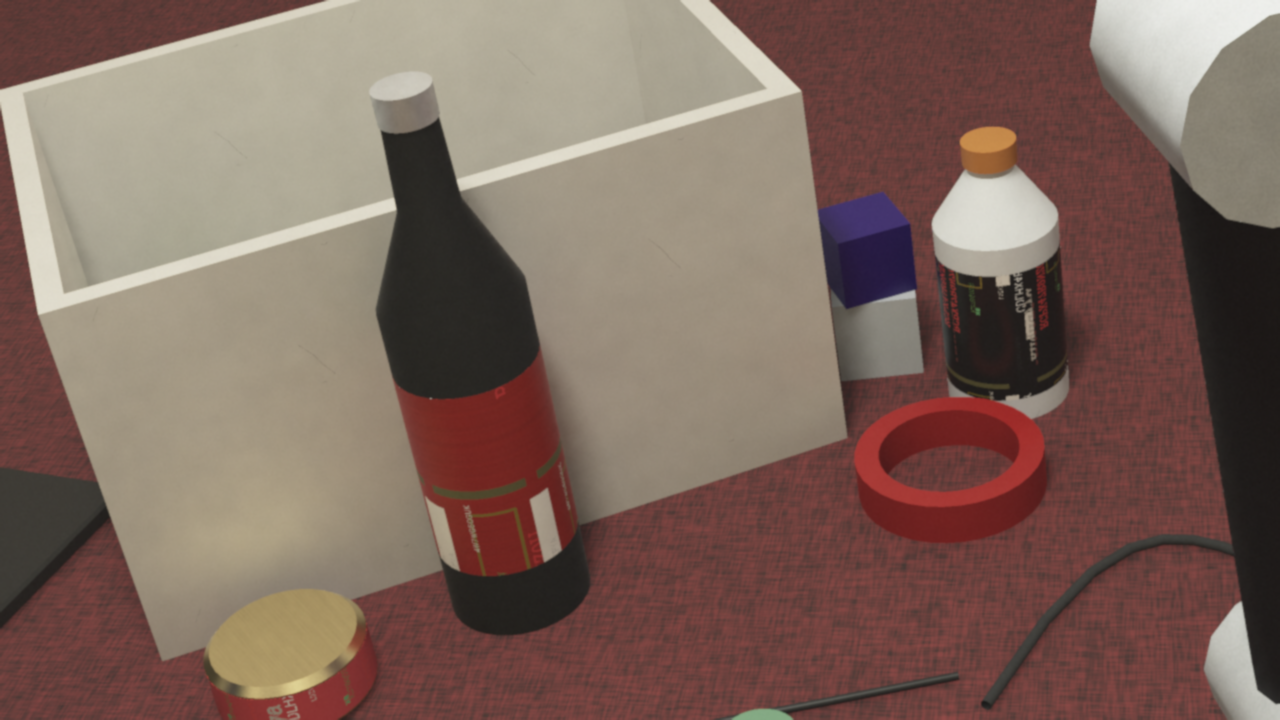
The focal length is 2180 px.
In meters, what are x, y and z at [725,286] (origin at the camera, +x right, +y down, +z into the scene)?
(0.046, -0.039, 1.174)

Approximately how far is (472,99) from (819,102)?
330 mm

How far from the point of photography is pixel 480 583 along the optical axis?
1.13 meters

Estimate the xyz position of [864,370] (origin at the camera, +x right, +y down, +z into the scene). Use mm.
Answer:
(133, 6, 1293)

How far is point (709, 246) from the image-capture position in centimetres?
115.9

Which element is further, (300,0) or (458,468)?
(300,0)

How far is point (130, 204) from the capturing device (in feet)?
4.44

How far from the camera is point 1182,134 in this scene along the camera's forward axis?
0.57 m

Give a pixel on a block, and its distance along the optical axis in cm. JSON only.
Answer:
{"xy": [878, 337], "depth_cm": 128.0}

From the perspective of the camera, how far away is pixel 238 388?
1111 mm

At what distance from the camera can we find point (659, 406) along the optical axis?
3.926 ft

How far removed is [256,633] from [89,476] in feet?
0.88

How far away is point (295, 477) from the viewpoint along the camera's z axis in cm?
114.6

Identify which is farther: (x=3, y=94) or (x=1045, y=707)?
(x=3, y=94)

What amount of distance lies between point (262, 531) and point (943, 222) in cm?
40.4

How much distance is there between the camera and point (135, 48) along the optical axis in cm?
192.3

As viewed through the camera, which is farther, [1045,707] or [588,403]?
[588,403]
